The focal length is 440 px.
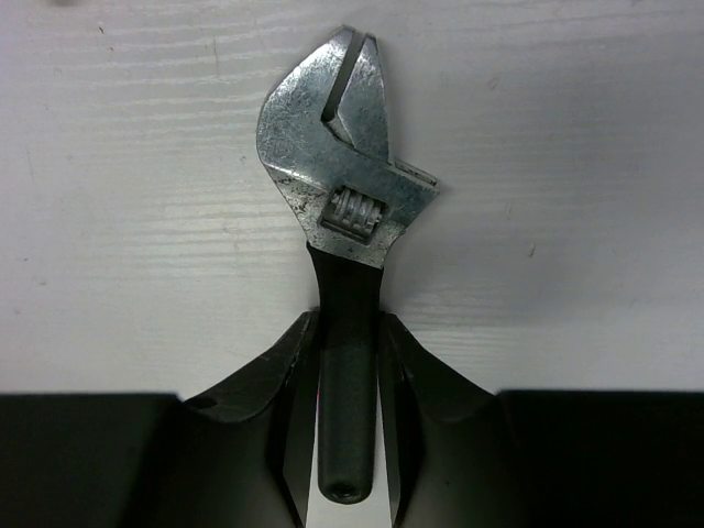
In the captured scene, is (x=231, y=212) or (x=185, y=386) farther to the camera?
(x=185, y=386)

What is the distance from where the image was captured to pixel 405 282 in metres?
0.136

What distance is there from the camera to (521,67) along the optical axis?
0.339 ft

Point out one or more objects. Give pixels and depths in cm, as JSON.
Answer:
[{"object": "black-handled adjustable wrench", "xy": [344, 186], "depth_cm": 11.6}]

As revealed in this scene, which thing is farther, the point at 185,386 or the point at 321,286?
the point at 185,386

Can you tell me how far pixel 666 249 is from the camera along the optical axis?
0.124 meters

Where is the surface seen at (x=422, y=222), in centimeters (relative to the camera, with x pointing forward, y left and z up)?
(12.6, -2.2, 1.1)

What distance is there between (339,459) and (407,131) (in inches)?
4.78

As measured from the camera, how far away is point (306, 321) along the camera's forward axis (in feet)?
0.429

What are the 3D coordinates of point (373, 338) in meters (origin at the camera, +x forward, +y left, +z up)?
(0.143, -0.008, -0.025)

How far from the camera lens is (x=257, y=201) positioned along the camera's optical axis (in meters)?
0.126

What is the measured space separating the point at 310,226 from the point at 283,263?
0.065ft

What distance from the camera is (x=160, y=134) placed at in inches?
4.63

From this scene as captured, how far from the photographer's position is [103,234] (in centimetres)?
13.5

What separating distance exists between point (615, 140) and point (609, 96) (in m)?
0.012

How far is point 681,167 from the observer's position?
11.2 centimetres
